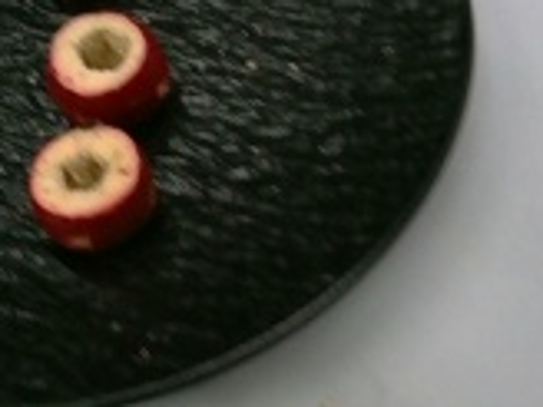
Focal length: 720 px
From where the camera stands, is point 77,382 or point 412,4 closer?
Of point 412,4 and point 77,382, the one nearer the lens is point 77,382.
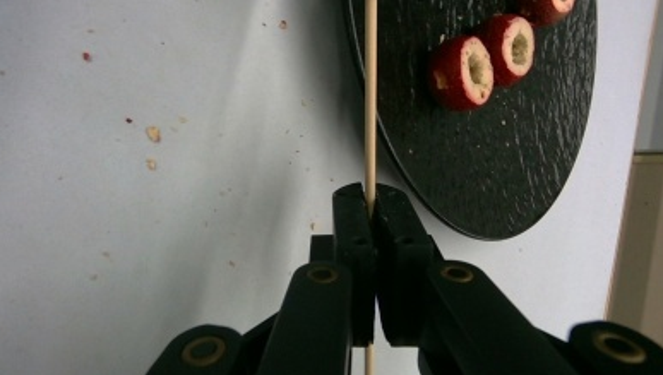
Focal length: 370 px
From where the camera stands, is point 211,250 or point 627,293 closer?
Of point 627,293 and point 211,250, the one nearer the lens is point 211,250.
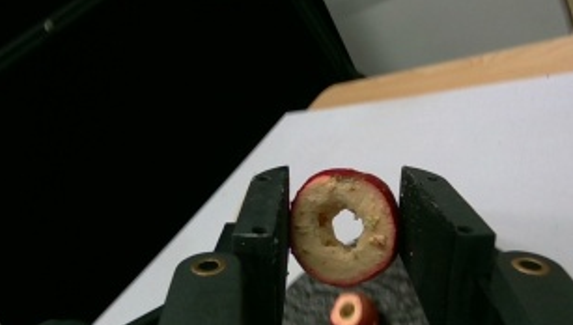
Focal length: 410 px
From where the camera stands, is point 377,139 or point 312,12 closer?
Of point 312,12 and point 377,139, the one nearer the lens is point 377,139.
